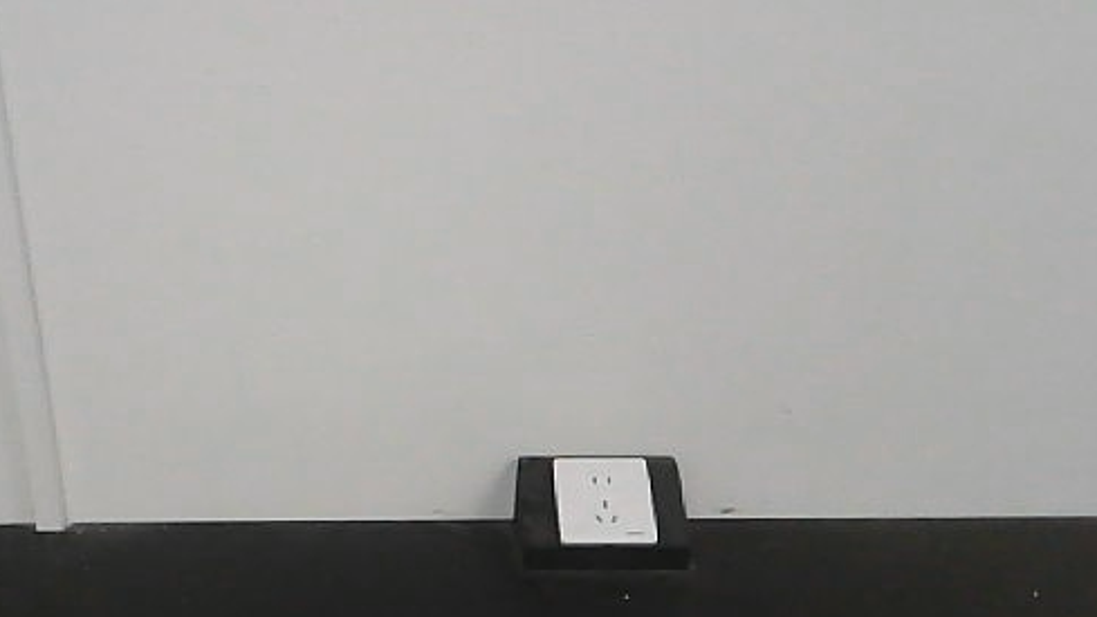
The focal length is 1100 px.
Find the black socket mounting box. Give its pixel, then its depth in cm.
(575, 514), 97.1 cm
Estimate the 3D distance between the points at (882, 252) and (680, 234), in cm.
18.2
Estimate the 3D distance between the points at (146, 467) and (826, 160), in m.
0.653
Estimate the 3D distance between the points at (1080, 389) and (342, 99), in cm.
71.0
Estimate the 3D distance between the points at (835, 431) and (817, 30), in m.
0.357
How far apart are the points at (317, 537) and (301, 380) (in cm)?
15.5
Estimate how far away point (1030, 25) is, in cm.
87.3
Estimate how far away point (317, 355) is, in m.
0.982
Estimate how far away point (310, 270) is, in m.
0.949
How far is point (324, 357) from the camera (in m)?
0.984
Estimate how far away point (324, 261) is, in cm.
94.7
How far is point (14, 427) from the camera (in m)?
1.009
